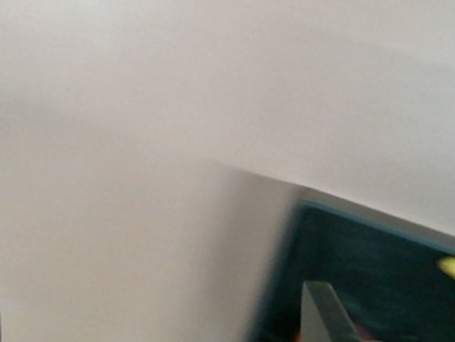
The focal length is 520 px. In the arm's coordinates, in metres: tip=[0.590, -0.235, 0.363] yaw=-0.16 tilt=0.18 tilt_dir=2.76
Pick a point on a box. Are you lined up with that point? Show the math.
Box: at (378, 268)
Where the gripper would land: (234, 156)
Gap right in the image ≈ 0.139 m
Gap up in the image ≈ -0.109 m
Image right, in the arm's axes = (cos(yaw), sin(yaw)) = (cos(-0.16), sin(-0.16)) = (0.987, -0.159)
Image up, in the arm's axes = (-sin(yaw), cos(yaw)) = (0.159, 0.987)
Move = gap right × image right + gap up × image up = 0.139 × (0.987, -0.159) + (-0.109) × (0.159, 0.987) = (0.120, -0.130) m
Target = tip + move = (0.590, -0.235) + (0.120, -0.130) = (0.710, -0.365) m
Distance to move = √(0.120² + (-0.130)²) = 0.177 m
Lined up (within 0.02 m)? 0.177 ≥ 0.02, so no
